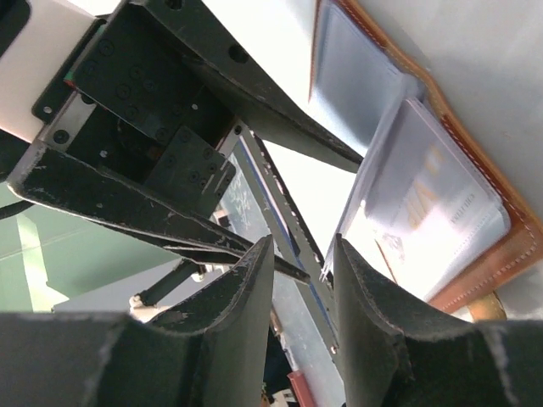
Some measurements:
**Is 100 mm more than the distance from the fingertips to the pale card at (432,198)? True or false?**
True.

